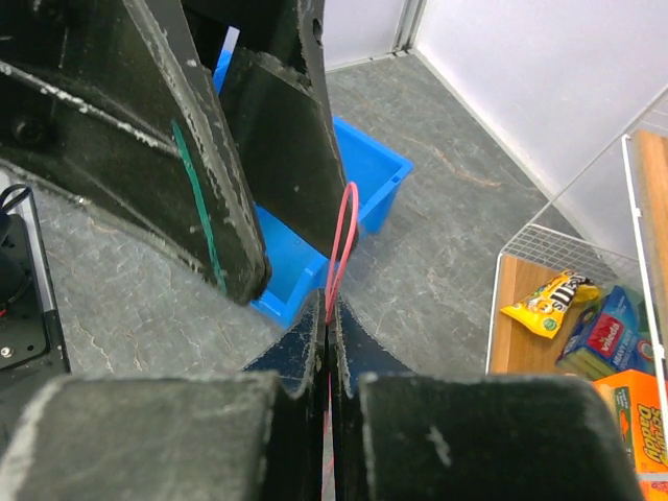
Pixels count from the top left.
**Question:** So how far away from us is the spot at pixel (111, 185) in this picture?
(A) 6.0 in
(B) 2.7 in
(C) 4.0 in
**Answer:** C

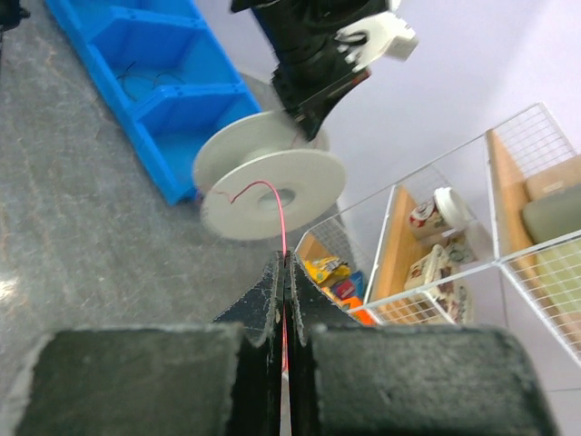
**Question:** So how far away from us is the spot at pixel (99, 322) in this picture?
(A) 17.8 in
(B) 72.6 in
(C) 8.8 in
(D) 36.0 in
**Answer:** A

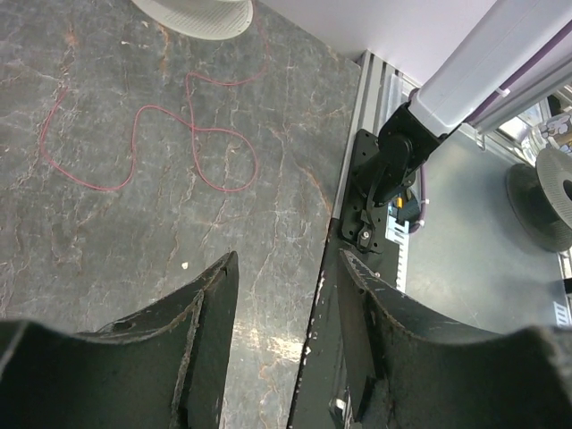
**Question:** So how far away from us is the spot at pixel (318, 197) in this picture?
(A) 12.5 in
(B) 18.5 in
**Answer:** B

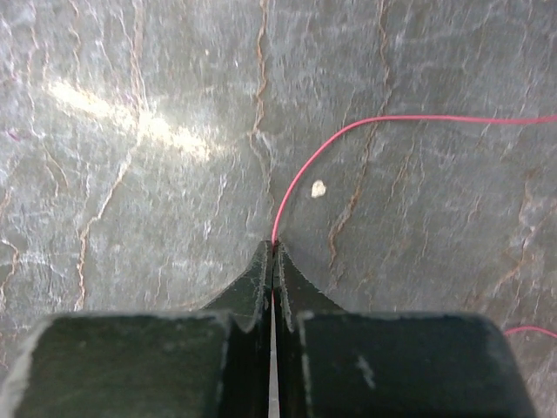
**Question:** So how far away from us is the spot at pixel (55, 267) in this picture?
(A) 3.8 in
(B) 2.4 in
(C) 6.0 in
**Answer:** C

